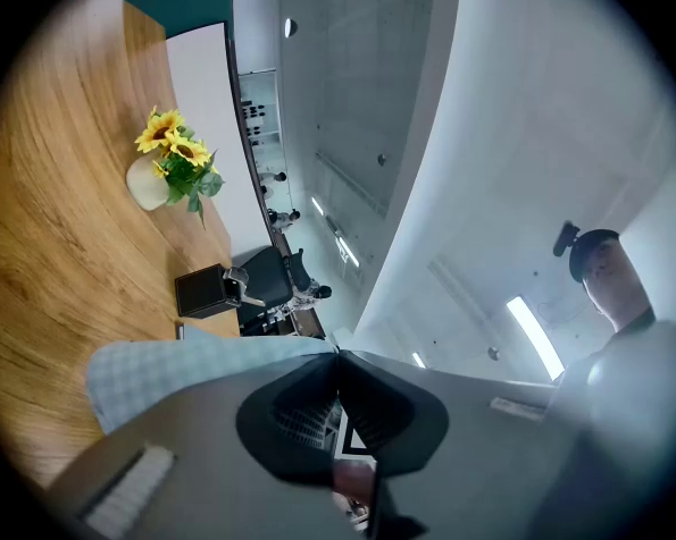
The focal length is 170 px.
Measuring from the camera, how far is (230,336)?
49.2 centimetres

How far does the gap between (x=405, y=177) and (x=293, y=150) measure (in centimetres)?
496.2

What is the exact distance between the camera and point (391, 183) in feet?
8.930

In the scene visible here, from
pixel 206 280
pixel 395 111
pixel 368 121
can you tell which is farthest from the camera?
pixel 368 121

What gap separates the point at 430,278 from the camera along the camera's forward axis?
2.879 metres

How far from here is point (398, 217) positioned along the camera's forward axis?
1671mm

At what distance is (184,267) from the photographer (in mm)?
351

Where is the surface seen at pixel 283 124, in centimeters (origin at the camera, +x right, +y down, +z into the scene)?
(-160.7, -425.8, 393.8)

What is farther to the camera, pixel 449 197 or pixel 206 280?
pixel 449 197

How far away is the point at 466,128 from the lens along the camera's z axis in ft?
3.231

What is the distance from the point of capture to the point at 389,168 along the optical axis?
8.596 feet

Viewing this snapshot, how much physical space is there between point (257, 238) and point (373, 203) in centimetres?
294.7

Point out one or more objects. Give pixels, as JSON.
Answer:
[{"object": "cloth", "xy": [170, 369]}]

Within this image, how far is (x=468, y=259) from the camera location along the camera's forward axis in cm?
210.6

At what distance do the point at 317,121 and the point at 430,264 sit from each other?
4781 millimetres

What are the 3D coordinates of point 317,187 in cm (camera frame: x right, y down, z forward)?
(-68.8, -275.3, 534.2)

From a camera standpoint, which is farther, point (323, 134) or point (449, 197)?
point (323, 134)

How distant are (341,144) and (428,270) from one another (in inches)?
138.46
